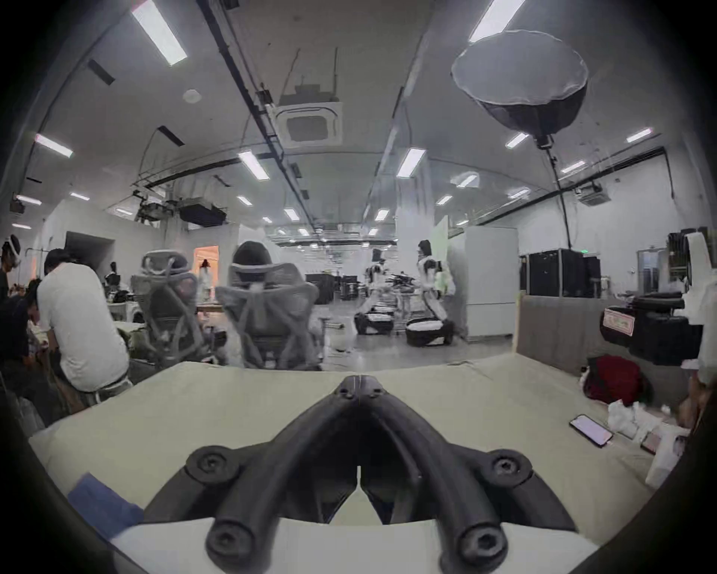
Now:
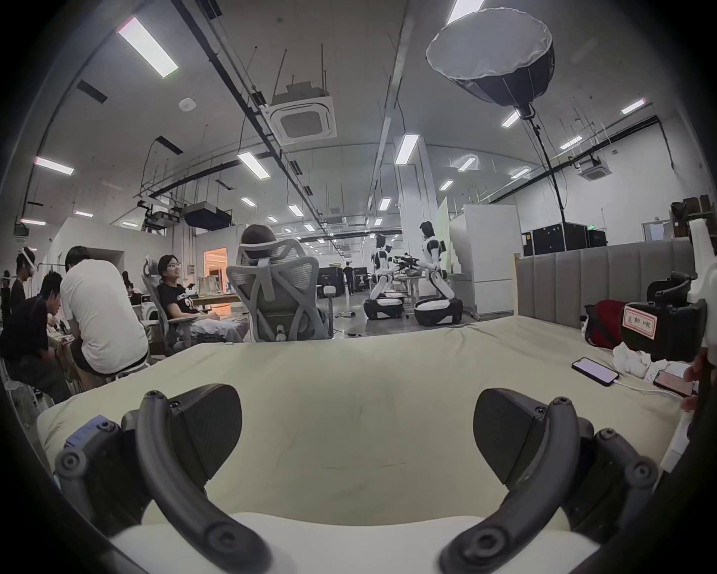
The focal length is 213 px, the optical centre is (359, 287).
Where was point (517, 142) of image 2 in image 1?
[519, 163]
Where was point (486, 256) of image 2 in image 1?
[482, 279]
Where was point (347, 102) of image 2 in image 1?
[355, 109]
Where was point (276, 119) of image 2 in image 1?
[282, 120]
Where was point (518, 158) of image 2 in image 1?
[518, 179]
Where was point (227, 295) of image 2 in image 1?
[214, 304]
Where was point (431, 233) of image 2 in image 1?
[429, 252]
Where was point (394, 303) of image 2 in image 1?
[384, 319]
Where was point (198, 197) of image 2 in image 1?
[194, 191]
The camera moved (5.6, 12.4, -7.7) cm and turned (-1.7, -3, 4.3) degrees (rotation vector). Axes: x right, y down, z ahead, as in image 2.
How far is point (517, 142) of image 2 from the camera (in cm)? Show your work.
In image 1: (519, 163)
Lens distortion: too large to triangulate
Depth ≈ 459.8 cm
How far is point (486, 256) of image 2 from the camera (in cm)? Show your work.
In image 1: (482, 279)
Lens distortion: too large to triangulate
Depth ≈ 283.5 cm
